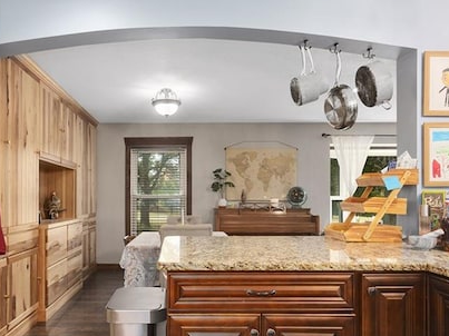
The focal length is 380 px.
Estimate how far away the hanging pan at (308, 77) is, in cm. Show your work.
Edges: (300, 44), (323, 94)
True span ≈ 35.5 cm
Apparent span = √((323 - 300)² + (94 - 44)²) = 55 px
Depth = focal length · true span / apparent span = 380 · 35.5 / 55 = 245.3 cm
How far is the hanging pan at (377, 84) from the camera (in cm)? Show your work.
Edges: (374, 60), (374, 107)
True span ≈ 28.4 cm
Apparent span = 107 - 60 = 47 px
Depth = focal length · true span / apparent span = 380 · 28.4 / 47 = 229.6 cm
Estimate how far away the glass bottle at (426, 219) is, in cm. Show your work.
Edges: (425, 204), (425, 233)
True span ≈ 16.4 cm
Apparent span = 233 - 204 = 29 px
Depth = focal length · true span / apparent span = 380 · 16.4 / 29 = 214.9 cm
